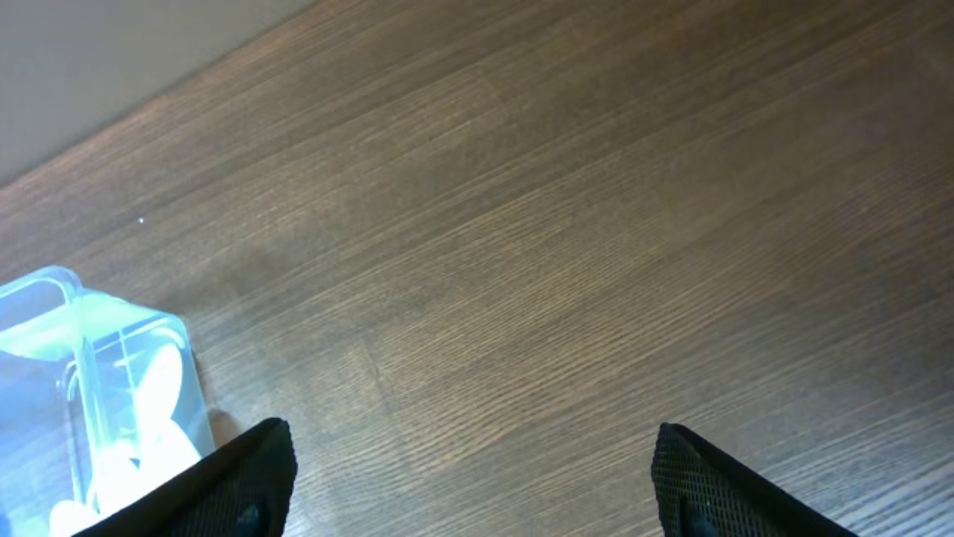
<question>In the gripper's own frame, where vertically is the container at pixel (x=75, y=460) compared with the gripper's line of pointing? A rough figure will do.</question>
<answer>20 cm down</answer>
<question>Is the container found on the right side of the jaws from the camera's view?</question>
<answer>no</answer>
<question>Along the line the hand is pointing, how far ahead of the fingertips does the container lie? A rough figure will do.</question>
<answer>about 18 cm</answer>
